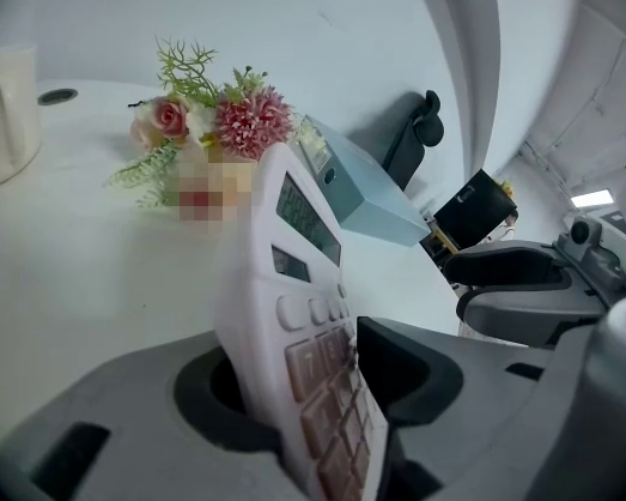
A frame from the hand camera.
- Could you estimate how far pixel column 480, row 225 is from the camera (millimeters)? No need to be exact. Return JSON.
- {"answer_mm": 919}
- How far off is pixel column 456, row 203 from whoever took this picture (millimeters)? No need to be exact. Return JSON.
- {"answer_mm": 1033}
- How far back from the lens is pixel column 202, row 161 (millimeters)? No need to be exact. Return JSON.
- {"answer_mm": 108}
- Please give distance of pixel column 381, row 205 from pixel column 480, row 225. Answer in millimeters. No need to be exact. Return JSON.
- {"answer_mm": 1222}
